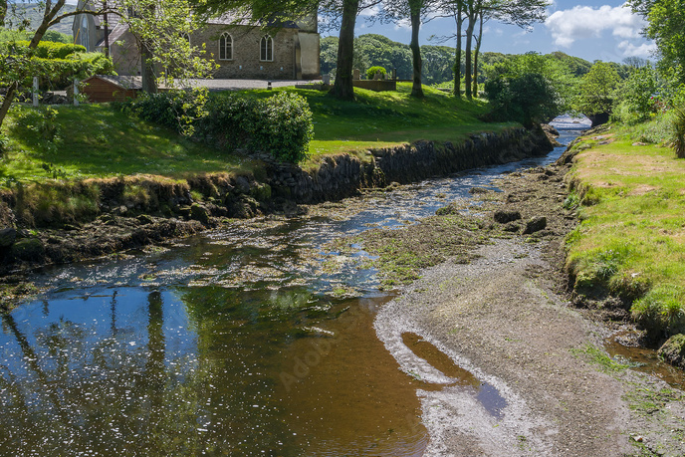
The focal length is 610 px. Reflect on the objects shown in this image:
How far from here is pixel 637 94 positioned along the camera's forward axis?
112 ft

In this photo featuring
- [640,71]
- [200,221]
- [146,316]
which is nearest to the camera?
[146,316]

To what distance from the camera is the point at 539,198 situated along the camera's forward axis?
21157 millimetres

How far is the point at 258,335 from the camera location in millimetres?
9927

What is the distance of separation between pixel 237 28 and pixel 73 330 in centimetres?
4130

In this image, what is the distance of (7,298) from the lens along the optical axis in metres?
11.5

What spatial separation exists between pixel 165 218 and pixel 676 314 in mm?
12296

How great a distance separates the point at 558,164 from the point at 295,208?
55.3 feet

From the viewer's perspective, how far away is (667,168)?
19.4 m

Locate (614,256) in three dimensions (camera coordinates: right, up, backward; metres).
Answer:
(5.00, -0.51, -10.90)

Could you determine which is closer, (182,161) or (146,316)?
(146,316)

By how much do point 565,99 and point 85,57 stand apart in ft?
117

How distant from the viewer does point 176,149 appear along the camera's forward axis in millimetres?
20232

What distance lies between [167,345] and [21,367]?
6.26 ft

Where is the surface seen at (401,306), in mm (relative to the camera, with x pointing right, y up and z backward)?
(1078, -1392, -10998)

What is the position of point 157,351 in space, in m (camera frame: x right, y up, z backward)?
(-2.70, -1.81, -9.29)

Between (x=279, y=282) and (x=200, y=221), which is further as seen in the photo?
(x=200, y=221)

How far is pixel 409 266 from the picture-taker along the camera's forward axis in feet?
44.2

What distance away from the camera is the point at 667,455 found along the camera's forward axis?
622 centimetres

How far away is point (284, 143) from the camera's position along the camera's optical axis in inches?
807

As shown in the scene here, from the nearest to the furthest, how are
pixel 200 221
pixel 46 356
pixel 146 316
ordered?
pixel 46 356 → pixel 146 316 → pixel 200 221

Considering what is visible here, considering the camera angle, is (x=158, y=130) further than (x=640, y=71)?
No

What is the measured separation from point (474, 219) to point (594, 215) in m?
3.97
